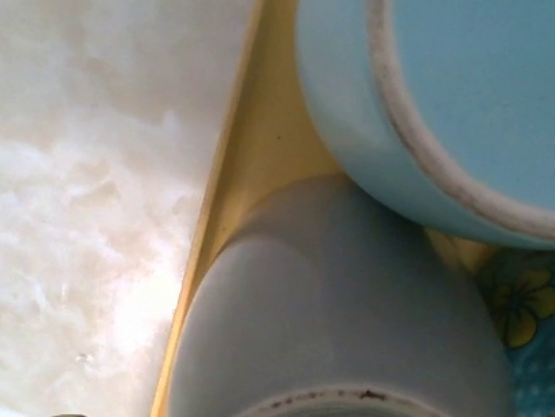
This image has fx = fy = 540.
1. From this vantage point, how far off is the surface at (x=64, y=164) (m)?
0.181 meters
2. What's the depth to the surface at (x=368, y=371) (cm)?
7.5 centimeters
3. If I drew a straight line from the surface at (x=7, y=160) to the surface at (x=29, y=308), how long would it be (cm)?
5.2 centimeters
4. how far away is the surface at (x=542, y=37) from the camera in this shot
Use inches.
2.4 inches
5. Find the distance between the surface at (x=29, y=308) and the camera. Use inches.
7.6 inches
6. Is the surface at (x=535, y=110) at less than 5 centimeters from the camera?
nope
